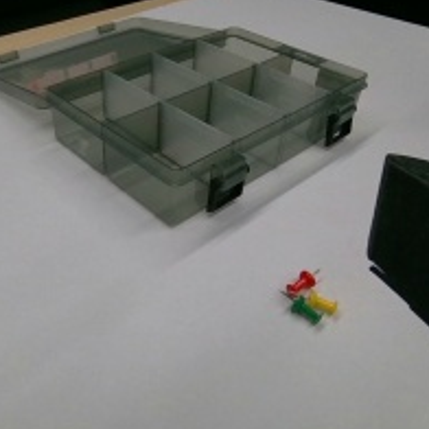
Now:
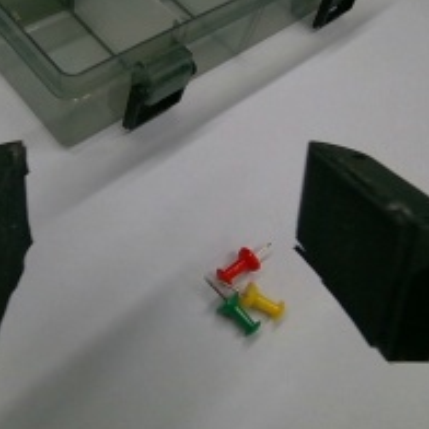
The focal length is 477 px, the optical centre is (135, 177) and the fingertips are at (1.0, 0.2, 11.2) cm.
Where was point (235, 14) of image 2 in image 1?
[269, 135]
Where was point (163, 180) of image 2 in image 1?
[239, 240]
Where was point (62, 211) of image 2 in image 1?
[174, 262]
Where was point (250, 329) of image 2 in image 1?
[316, 319]
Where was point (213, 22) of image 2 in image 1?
[256, 140]
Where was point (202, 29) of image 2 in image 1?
[250, 144]
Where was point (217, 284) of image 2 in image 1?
[288, 293]
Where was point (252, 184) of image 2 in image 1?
[302, 238]
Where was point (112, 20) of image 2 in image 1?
[189, 151]
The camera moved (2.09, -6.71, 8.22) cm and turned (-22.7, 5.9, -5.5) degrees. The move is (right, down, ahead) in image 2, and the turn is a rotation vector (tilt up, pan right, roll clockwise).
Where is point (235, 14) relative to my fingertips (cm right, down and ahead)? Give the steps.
Match in image 1: (269, 135)
Lens distortion: small
Corrected for the turn = (269, 135) rotated by (22.7, -5.9, 5.5) degrees = (243, -57)
Parallax in y = -57 - 14 = -71 px
Pixels from centre = -57 - 177 = -234 px
Depth = (focal length * move down - pixels from centre * move ahead) / parallax = (477 * (-6.71) - (-234) * 8.22) / (-71) = (-3200.67 - (-1923.48)) / (-71) = -1277.19 / (-71) = 18.0 cm
Right of the camera = (x - centre x) * depth / focal length = (235 - 135) * 18.0 / 477 = 3.8 cm
Down from the camera = (y - centre y) * depth / focal length = (14 - 177) * 18.0 / 477 = -6.2 cm
From the fingertips = (right, down, depth) - fingertips = (3.8, -6.2, 18.0) - (1.0, 0.2, 11.2) = (2.8, -6.4, 6.8) cm
Between the fingers? no
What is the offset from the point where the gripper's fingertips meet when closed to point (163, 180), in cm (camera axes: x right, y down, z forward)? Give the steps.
Match in image 1: (239, 240)
Lens distortion: small
Corrected for the turn = (239, 240) rotated by (22.7, -5.9, 5.5) degrees = (192, 56)
Parallax in y = 56 - 180 = -124 px
Pixels from centre = 56 - 177 = -121 px
Depth = (focal length * move down - pixels from centre * move ahead) / parallax = (477 * (-6.71) - (-121) * 8.22) / (-124) = (-3200.67 - (-994.62)) / (-124) = -2206.05 / (-124) = 17.8 cm
Right of the camera = (x - centre x) * depth / focal length = (163 - 135) * 17.8 / 477 = 1.0 cm
Down from the camera = (y - centre y) * depth / focal length = (180 - 177) * 17.8 / 477 = 0.1 cm
From the fingertips = (right, down, depth) - fingertips = (1.0, 0.1, 17.8) - (1.0, 0.2, 11.2) = (0.0, -0.1, 6.6) cm
Between the fingers? no
